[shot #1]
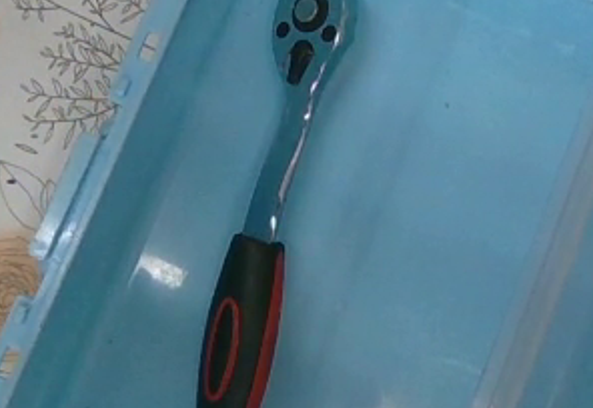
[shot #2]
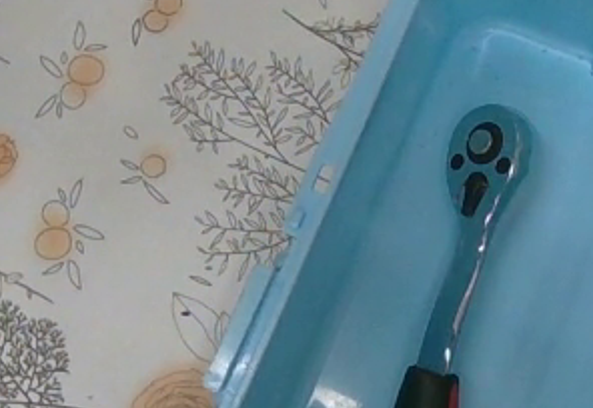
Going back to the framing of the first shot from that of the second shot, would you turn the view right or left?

right

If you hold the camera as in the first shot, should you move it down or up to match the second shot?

up

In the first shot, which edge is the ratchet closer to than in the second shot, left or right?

left

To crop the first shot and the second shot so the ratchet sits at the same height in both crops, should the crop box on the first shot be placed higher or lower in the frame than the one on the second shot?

higher

